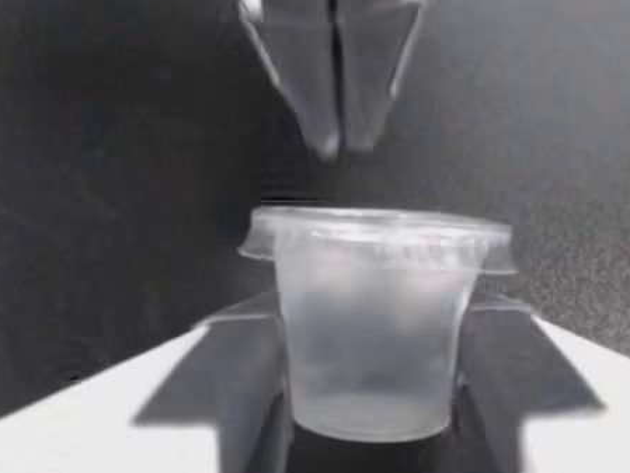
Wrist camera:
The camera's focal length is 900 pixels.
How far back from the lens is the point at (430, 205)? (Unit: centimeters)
16 cm

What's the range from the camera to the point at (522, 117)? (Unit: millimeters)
163 mm

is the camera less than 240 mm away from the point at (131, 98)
yes

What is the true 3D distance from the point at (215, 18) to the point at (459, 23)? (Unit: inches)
2 in

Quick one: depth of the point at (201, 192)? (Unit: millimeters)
157 mm

